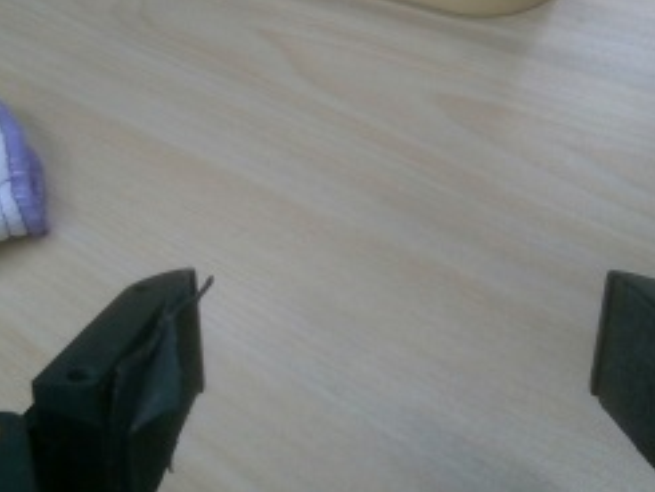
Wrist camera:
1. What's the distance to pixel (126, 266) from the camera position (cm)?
Around 18.4 cm.
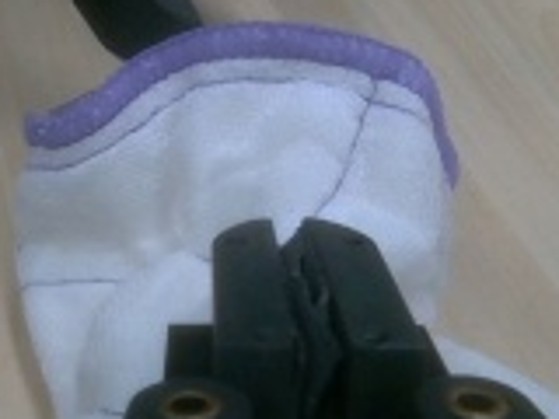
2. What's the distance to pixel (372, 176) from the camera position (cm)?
Around 12.7 cm.
